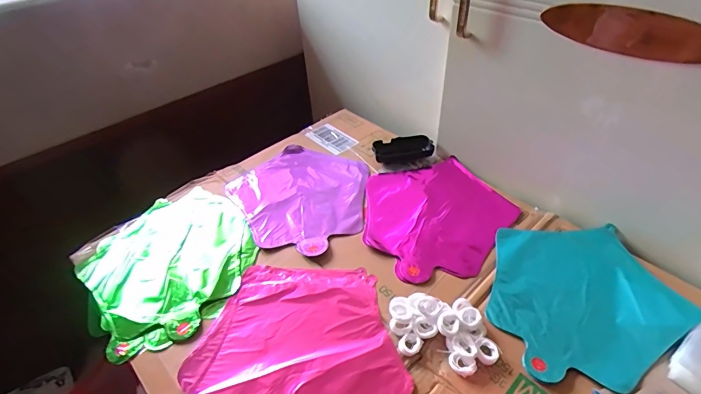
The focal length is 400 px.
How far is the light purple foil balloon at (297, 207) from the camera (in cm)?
65.9
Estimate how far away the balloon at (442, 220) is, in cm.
62.7
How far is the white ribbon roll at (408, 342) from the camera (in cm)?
46.2
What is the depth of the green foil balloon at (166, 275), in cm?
57.2
